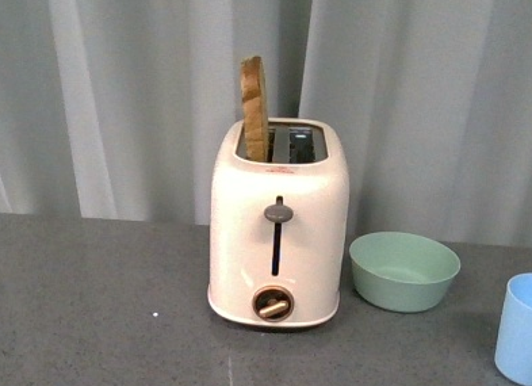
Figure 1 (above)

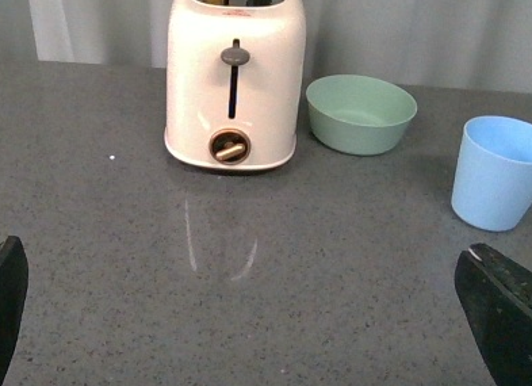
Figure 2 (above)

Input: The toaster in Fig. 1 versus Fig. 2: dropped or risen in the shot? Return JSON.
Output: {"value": "dropped"}
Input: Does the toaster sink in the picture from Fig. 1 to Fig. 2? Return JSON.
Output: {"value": "no"}
